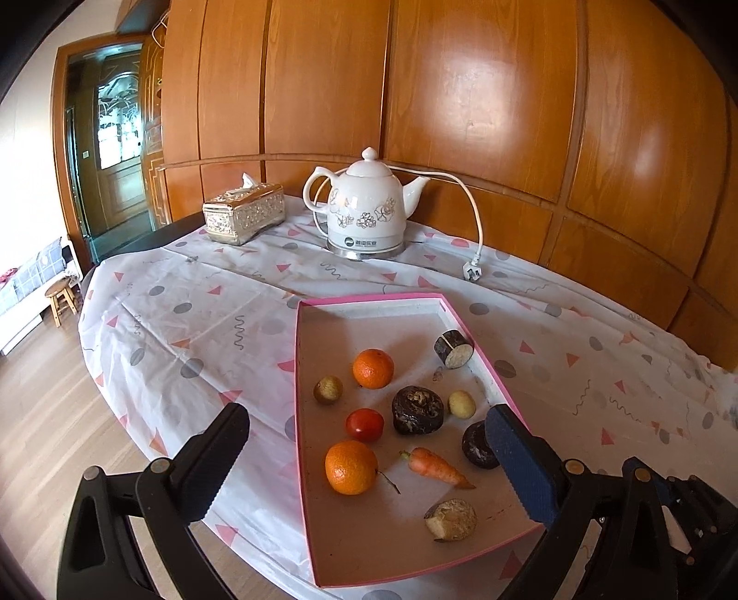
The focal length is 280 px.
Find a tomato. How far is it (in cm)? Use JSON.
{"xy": [365, 423], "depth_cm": 21.3}
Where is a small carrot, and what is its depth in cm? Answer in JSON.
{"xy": [424, 463], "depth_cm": 18.9}
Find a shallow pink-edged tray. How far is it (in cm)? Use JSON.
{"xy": [367, 538], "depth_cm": 15.6}
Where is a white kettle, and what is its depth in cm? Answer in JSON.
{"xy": [367, 209], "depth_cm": 43.9}
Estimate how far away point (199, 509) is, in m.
0.06
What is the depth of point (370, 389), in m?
0.27
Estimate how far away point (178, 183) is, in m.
0.93
